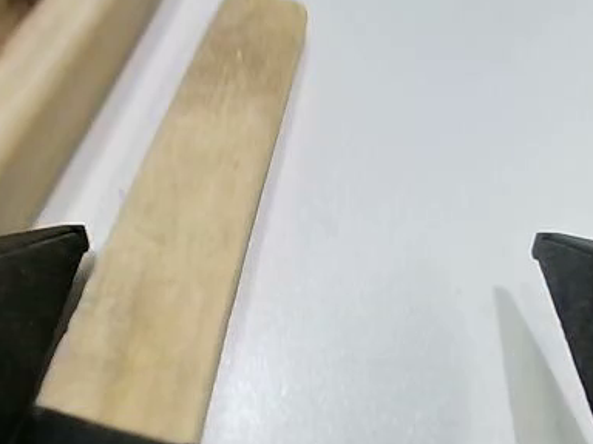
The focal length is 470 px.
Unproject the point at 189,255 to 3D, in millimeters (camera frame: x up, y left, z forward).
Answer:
(-7, 22, 95)

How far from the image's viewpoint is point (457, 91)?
0.450ft

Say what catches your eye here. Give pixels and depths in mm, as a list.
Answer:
- short crossbar (187, 232): 98 mm

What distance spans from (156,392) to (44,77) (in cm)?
7.1

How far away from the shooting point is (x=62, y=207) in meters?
0.11

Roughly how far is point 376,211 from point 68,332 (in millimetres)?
72

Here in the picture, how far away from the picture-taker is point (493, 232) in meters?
0.12

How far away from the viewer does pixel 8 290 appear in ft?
0.24

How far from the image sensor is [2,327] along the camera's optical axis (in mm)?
73

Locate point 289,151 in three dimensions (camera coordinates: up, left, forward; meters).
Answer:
(0.019, 0.002, 0.123)

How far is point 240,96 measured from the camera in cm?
11.7

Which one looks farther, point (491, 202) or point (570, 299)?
point (491, 202)

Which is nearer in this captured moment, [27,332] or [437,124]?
[27,332]

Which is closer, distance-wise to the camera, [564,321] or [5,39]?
[564,321]

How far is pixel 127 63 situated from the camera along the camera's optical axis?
13.0cm

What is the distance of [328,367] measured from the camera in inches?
3.92

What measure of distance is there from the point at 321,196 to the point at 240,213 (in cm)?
2.4
